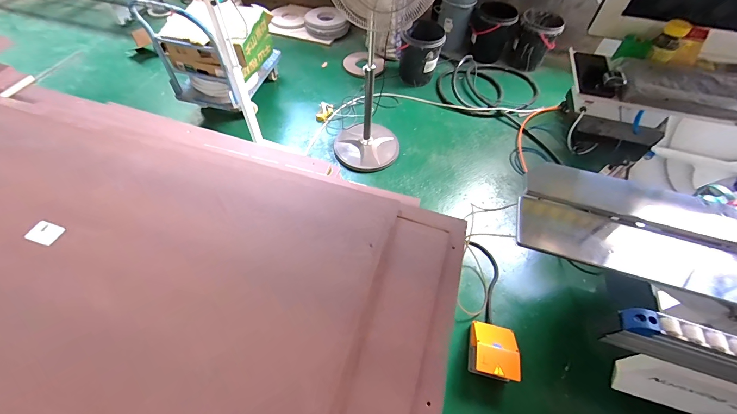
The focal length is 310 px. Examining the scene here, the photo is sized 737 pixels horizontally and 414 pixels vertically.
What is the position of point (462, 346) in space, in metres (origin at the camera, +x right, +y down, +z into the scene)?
(0.438, 0.647, 1.453)

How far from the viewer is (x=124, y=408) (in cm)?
48.8

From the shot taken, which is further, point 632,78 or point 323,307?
point 632,78

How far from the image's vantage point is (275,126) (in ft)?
7.85

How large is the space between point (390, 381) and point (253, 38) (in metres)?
2.18

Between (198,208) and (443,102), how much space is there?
2.46 meters

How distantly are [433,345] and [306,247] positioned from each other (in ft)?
1.05

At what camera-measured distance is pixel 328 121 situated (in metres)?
2.42

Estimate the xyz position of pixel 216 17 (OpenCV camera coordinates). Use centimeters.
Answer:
(-63.6, -79.5, 131.0)

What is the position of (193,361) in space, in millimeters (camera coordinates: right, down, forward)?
(-301, 266, 539)

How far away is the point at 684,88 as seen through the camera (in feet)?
2.42

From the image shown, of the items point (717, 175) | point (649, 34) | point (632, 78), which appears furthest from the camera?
point (717, 175)

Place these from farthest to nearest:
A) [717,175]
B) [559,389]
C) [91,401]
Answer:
[717,175]
[559,389]
[91,401]

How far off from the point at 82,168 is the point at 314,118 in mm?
1791

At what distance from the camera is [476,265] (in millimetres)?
1720

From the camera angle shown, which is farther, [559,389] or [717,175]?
[717,175]

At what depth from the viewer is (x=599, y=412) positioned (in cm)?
139.1

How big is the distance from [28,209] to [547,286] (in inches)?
81.37

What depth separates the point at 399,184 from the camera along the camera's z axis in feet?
7.00

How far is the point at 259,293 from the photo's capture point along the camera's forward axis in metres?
0.62

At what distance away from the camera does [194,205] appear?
0.71 m

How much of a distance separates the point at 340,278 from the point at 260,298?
0.16 m

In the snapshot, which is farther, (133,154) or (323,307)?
(133,154)
